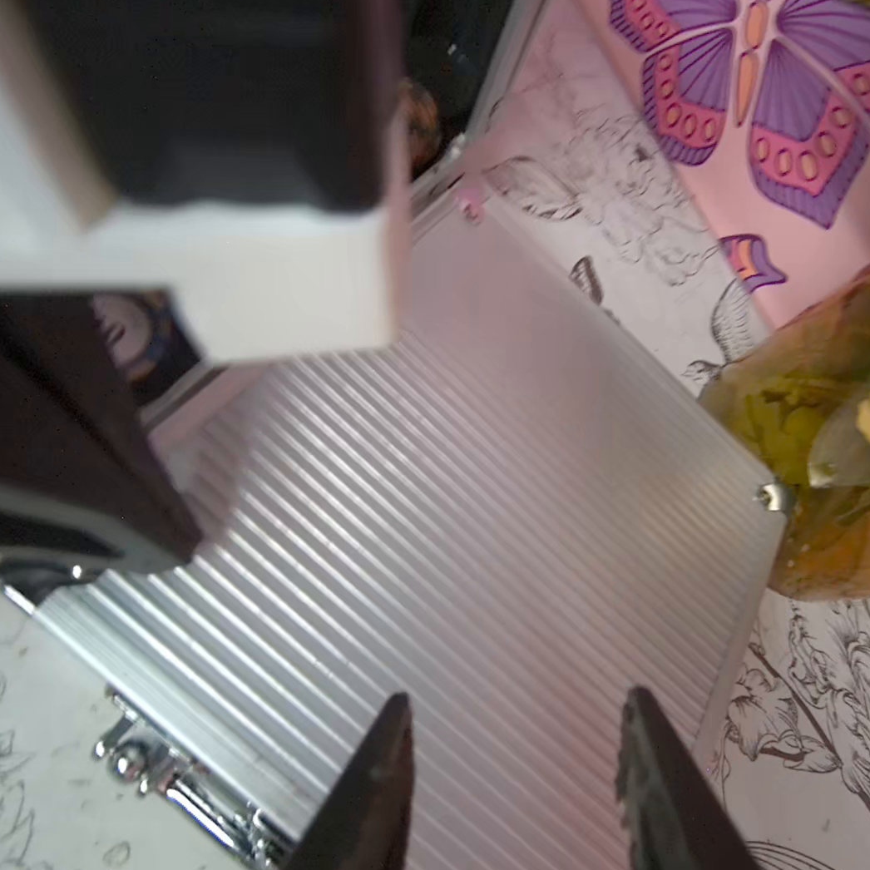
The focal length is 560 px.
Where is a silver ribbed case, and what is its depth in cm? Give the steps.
Pixel: (491, 524)
Edge pixels: (270, 817), (673, 379)
Apparent span = √((673 − 270)² + (817 − 379)²) = 595 px
True span ≈ 20.8 cm
Depth = focal length × true span / apparent span = 560 × 20.8 / 595 = 19.6 cm
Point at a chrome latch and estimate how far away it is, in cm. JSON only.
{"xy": [146, 759], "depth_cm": 17.5}
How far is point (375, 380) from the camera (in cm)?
20.1
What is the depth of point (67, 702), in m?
0.181
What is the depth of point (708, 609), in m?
0.222
